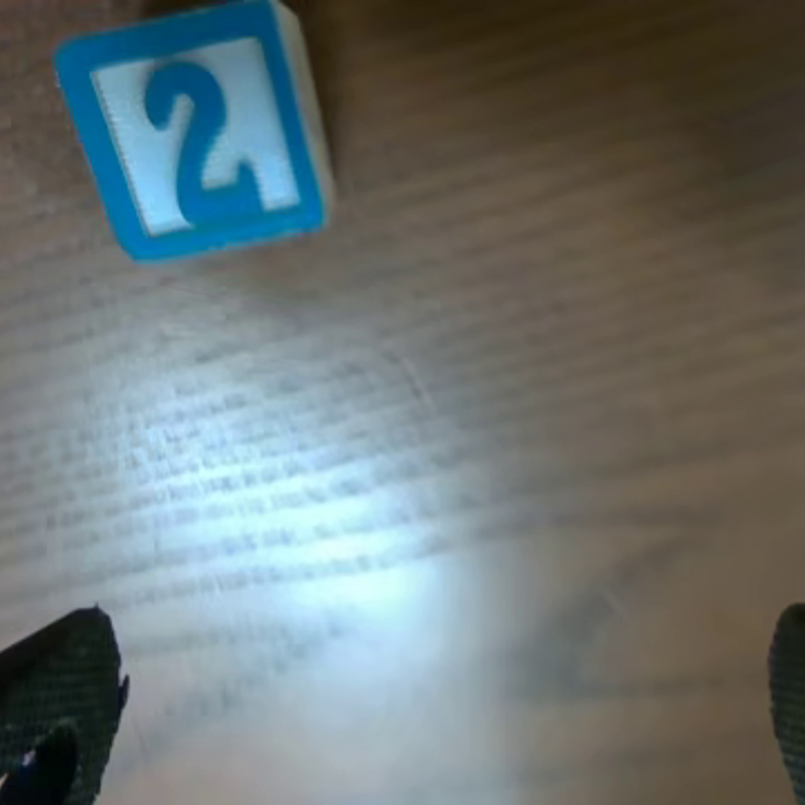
The block within 4.7 cm of the fingers' ends? -> no
